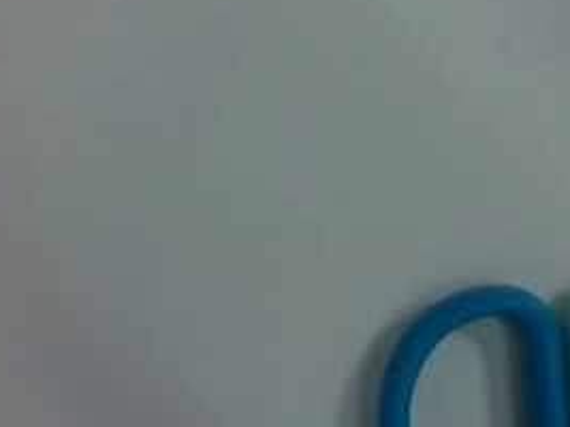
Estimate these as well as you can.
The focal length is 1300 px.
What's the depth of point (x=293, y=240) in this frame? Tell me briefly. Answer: The range from the camera to point (x=293, y=240) is 18.4cm.
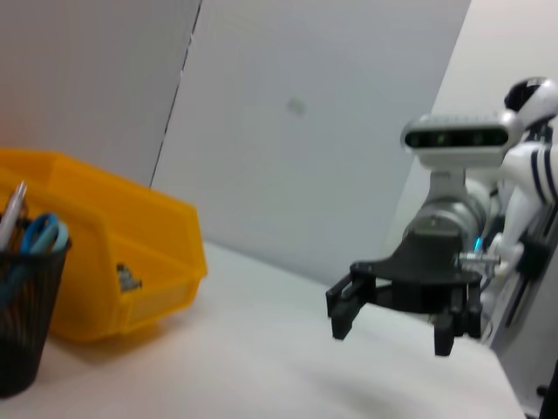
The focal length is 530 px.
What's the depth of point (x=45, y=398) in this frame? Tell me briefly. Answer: The range from the camera to point (x=45, y=398) is 36.4cm.
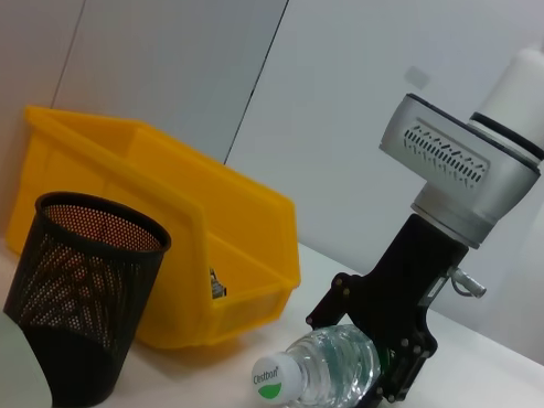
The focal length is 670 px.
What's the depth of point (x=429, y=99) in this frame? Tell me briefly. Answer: The range from the camera to point (x=429, y=99) is 85.3cm.
